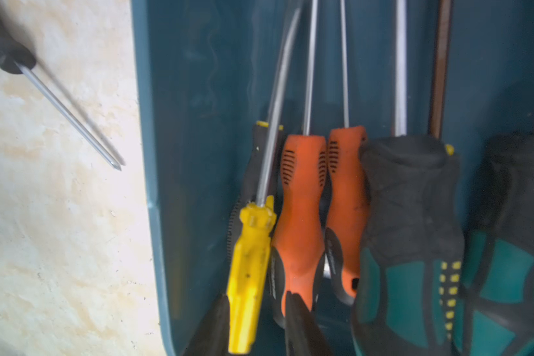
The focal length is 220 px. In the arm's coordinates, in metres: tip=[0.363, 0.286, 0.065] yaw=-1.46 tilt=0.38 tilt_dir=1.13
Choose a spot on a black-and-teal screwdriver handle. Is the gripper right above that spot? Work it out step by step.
Black-and-teal screwdriver handle: pixel (516, 243)
Spot straight below the gripper: (262, 289)
Gap right in the image ≈ 0.095 m
Gap up in the image ≈ 0.029 m
Image right, in the arm's axes = (cos(yaw), sin(yaw)) = (cos(-1.46), sin(-1.46)) = (0.111, -0.994)
Image up, in the arm's axes = (-sin(yaw), cos(yaw)) = (0.994, 0.111)
Move = gap right × image right + gap up × image up = 0.095 × (0.111, -0.994) + 0.029 × (0.994, 0.111) = (0.039, -0.091) m
Goal = tip + move = (0.363, 0.286) + (0.039, -0.091) = (0.402, 0.195) m
Distance to move = √(0.039² + (-0.091)²) = 0.099 m
Lined up (within 0.02 m)? 0.099 ≥ 0.02, so no
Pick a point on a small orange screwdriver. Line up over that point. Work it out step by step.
Small orange screwdriver: pixel (347, 214)
Spot straight below the gripper: (262, 289)
Gap right in the image ≈ 0.034 m
Gap up in the image ≈ 0.031 m
Image right, in the arm's axes = (cos(yaw), sin(yaw)) = (cos(-1.46), sin(-1.46)) = (0.111, -0.994)
Image up, in the arm's axes = (-sin(yaw), cos(yaw)) = (0.994, 0.111)
Move = gap right × image right + gap up × image up = 0.034 × (0.111, -0.994) + 0.031 × (0.994, 0.111) = (0.035, -0.030) m
Goal = tip + move = (0.363, 0.286) + (0.035, -0.030) = (0.398, 0.256) m
Distance to move = √(0.035² + (-0.030)²) = 0.046 m
Lined up before the move (within 0.02 m)? 0.046 ≥ 0.02, so no
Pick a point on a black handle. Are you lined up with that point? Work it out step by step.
Black handle: pixel (412, 238)
Spot straight below the gripper: (262, 289)
Gap right in the image ≈ 0.054 m
Gap up in the image ≈ 0.033 m
Image right, in the arm's axes = (cos(yaw), sin(yaw)) = (cos(-1.46), sin(-1.46)) = (0.111, -0.994)
Image up, in the arm's axes = (-sin(yaw), cos(yaw)) = (0.994, 0.111)
Move = gap right × image right + gap up × image up = 0.054 × (0.111, -0.994) + 0.033 × (0.994, 0.111) = (0.039, -0.050) m
Goal = tip + move = (0.363, 0.286) + (0.039, -0.050) = (0.402, 0.236) m
Distance to move = √(0.039² + (-0.050)²) = 0.063 m
Lined up (within 0.02 m)? 0.063 ≥ 0.02, so no
